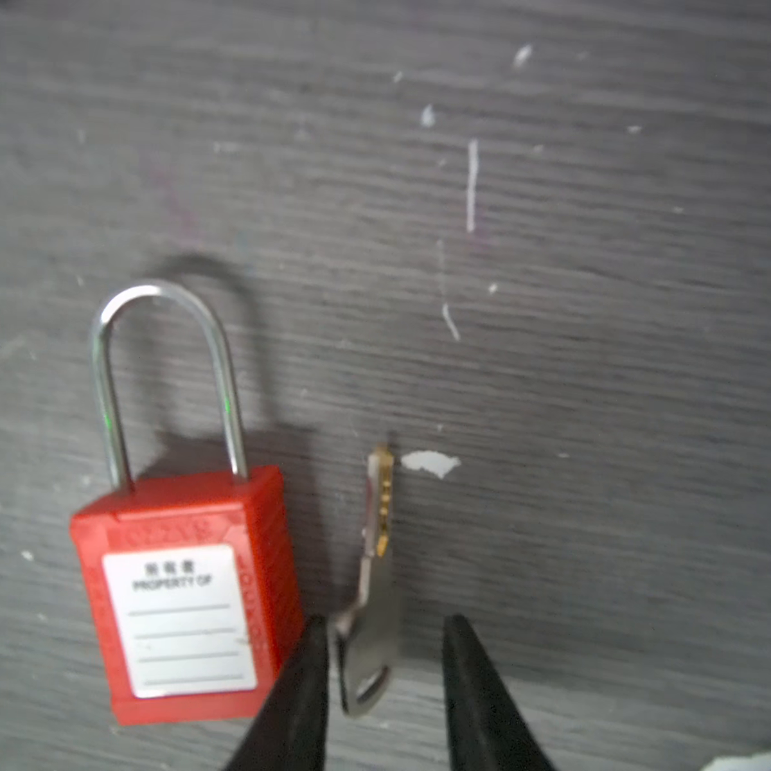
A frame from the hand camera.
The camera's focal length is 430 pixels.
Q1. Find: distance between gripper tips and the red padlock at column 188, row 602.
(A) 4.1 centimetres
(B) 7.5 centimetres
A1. (A) 4.1 centimetres

